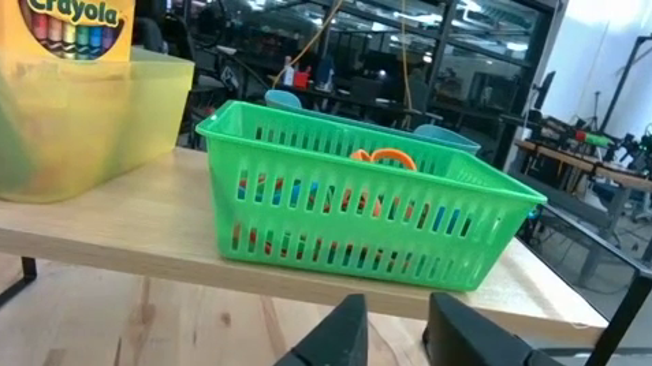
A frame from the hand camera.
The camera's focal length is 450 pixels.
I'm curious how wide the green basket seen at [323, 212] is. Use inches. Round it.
Looks like 5 inches.
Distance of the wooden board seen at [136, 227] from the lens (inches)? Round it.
Depth: 8 inches.
